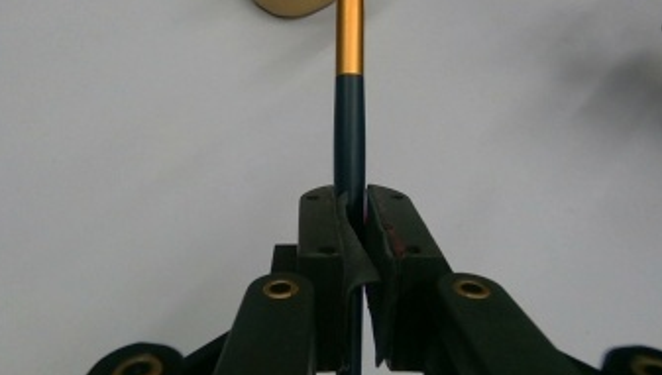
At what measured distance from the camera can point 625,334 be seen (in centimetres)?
22.7

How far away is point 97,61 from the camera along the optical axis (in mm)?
279

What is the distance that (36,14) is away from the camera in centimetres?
29.5

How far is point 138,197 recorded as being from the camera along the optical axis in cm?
22.9

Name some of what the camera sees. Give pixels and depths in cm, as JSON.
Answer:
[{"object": "paintbrush", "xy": [348, 114], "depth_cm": 9.5}]

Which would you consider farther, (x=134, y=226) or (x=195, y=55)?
(x=195, y=55)

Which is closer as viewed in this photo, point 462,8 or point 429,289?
point 429,289

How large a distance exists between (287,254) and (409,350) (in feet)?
0.10

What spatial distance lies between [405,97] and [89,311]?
23.0 cm

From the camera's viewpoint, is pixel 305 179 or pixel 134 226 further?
pixel 305 179

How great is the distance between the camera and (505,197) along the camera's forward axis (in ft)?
0.87

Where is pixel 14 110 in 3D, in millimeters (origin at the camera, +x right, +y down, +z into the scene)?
(-192, -47, 249)

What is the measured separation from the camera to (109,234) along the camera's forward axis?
215 millimetres

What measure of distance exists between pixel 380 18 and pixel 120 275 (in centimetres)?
26.4

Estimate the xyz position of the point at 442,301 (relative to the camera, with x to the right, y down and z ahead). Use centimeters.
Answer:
(1.8, 1.9, 7.1)

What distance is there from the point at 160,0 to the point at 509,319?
1.112 ft

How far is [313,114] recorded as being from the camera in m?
0.28

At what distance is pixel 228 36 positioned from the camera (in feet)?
1.01
